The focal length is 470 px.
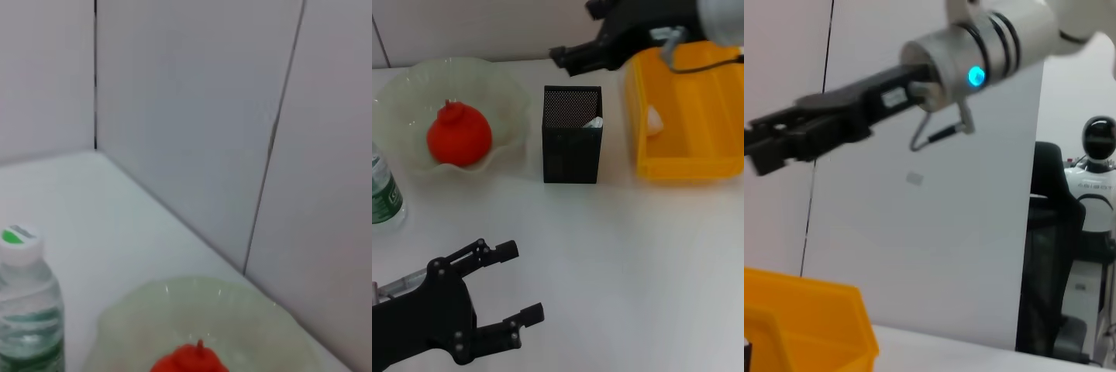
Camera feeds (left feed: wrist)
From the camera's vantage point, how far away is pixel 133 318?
0.464 meters

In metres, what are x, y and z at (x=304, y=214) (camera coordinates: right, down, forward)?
(0.128, 0.031, 0.500)

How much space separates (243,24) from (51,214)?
0.367 metres

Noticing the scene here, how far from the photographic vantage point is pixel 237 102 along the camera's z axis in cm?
54.0

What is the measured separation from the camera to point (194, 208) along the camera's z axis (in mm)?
660

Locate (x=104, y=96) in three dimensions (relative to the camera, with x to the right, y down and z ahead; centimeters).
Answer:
(-13.6, -15.0, 79.5)

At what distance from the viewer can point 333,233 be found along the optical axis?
475 mm

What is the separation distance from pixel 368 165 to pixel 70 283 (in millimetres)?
356

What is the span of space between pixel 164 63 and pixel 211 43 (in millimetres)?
105

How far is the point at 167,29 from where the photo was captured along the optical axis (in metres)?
0.615

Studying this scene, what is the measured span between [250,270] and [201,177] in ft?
0.452

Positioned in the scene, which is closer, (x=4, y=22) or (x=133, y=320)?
(x=133, y=320)

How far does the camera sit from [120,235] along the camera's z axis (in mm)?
643

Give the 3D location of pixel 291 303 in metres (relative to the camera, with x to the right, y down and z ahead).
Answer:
(0.124, 0.138, 0.549)

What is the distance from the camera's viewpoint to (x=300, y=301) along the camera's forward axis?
1.761 feet

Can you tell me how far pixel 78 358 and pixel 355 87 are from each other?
1.205 ft

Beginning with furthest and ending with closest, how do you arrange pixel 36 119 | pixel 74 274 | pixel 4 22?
pixel 36 119, pixel 4 22, pixel 74 274

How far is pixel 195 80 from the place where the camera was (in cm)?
59.2

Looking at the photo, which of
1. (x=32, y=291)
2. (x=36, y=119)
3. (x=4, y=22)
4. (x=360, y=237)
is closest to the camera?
(x=32, y=291)

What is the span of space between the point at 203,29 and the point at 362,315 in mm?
364

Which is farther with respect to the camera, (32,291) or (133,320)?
(133,320)

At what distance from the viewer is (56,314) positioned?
38.0 centimetres

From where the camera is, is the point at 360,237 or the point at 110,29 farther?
the point at 110,29
